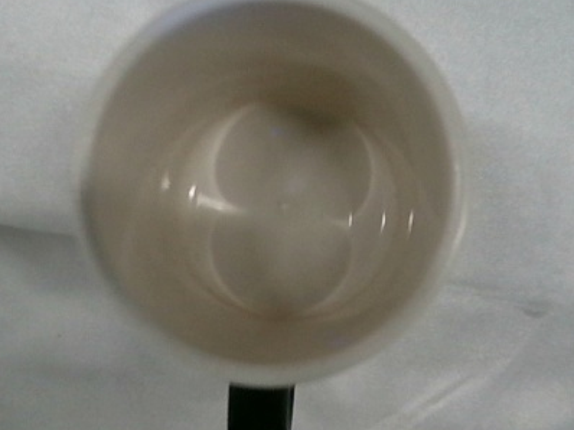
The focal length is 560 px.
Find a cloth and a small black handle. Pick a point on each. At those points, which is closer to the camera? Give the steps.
Cloth: pixel (563, 409), depth: about 22.6 cm
Small black handle: pixel (257, 411), depth: about 15.5 cm
Comparison: 15.5 < 22.6
Answer: small black handle
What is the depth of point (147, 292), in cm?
16.0
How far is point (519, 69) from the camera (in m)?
0.212
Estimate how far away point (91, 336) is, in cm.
24.1
